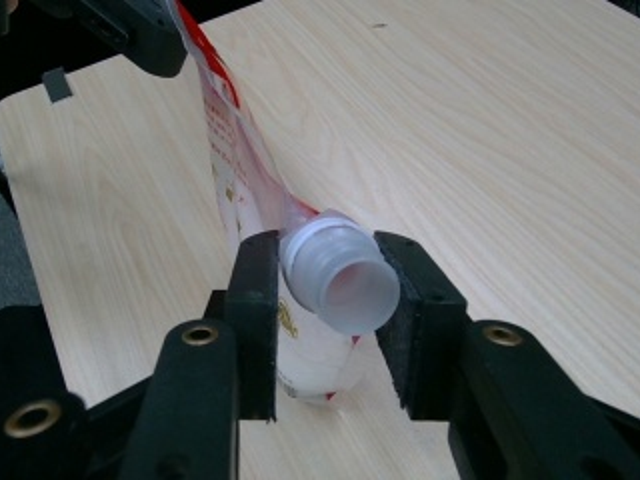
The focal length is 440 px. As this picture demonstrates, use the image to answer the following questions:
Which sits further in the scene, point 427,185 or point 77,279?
point 427,185

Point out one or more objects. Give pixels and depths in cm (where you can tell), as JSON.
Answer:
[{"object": "bag", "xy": [235, 141]}, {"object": "small white open-mouthed bottle", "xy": [343, 287], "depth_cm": 8.0}]

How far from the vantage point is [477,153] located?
35.8 centimetres

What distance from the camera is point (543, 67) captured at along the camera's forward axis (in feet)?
1.35

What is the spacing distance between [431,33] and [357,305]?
43.1 centimetres

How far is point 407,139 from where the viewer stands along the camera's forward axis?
365 millimetres

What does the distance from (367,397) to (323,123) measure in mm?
227

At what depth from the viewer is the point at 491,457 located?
0.07 metres

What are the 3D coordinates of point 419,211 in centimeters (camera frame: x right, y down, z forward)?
(7.3, -2.1, 32.7)

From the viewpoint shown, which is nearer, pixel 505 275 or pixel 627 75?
pixel 505 275

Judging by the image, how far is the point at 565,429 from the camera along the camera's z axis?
5.3 cm

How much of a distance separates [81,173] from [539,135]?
0.38 m

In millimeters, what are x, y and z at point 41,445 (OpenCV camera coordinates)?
(-34, 25, 50)

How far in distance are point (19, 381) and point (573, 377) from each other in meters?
0.40

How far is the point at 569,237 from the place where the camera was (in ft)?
1.04

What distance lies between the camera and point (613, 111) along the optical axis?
0.38 metres

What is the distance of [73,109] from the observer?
1.263ft
